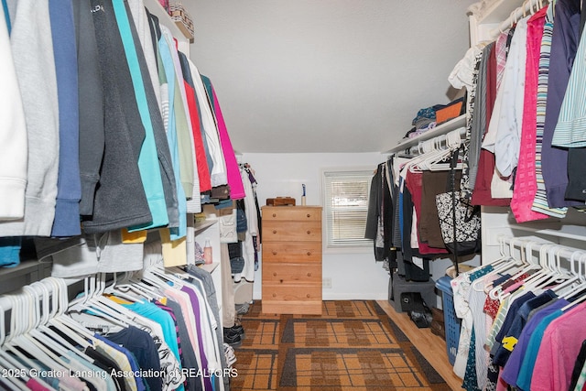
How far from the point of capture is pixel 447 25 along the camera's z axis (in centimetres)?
172

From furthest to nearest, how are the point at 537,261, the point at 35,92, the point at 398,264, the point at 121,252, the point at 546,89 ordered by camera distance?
the point at 398,264 > the point at 537,261 > the point at 546,89 > the point at 121,252 > the point at 35,92

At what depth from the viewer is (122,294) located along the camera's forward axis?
101cm

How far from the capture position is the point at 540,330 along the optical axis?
0.89 meters

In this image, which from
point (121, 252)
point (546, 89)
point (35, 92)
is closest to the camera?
point (35, 92)

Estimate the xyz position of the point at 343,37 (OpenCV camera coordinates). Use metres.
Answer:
(0.32, -1.00, 1.80)

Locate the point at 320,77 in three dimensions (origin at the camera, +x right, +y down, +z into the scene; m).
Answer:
(0.20, -0.89, 2.14)

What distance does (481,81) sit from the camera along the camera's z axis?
122 cm

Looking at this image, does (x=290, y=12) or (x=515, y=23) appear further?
(x=290, y=12)

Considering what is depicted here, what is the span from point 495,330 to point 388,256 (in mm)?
1691

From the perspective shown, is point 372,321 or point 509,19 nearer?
point 509,19

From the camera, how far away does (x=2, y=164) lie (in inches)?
14.3

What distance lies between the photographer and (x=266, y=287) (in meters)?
2.93

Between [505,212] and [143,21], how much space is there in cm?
173

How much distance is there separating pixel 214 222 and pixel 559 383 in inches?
68.3

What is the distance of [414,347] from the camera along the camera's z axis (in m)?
2.28

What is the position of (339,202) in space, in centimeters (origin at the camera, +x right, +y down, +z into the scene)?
(55, 9, 340)

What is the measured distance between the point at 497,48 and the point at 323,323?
2.47 m

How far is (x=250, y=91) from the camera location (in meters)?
2.28

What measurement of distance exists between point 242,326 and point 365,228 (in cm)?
166

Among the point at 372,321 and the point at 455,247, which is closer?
the point at 455,247

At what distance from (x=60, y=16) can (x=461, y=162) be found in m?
1.95

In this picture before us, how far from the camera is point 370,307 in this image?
312 centimetres
